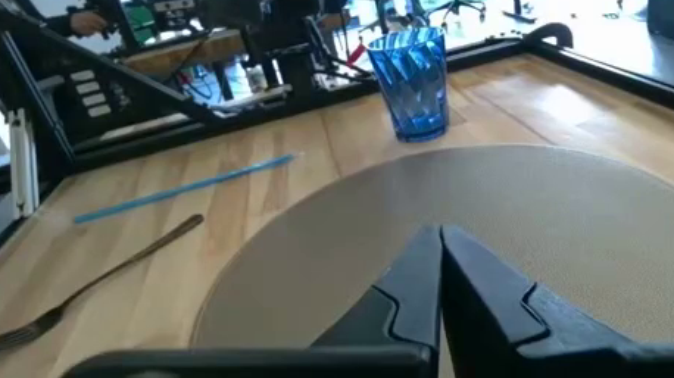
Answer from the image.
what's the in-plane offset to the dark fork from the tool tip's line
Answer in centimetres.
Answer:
left 30.6 and down 19.5
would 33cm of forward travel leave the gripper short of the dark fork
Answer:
No.
